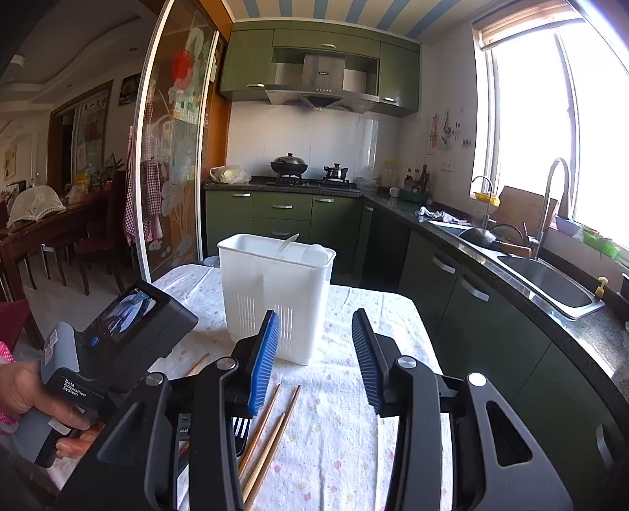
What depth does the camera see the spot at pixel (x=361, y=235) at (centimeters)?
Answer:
188.5 cm
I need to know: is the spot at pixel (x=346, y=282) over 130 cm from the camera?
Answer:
yes
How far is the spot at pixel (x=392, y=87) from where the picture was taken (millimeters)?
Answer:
1660 mm
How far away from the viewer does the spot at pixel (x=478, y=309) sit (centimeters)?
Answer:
55.3 cm
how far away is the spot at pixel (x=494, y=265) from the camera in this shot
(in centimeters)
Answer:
54.8 cm
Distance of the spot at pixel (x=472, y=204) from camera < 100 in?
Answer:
yes
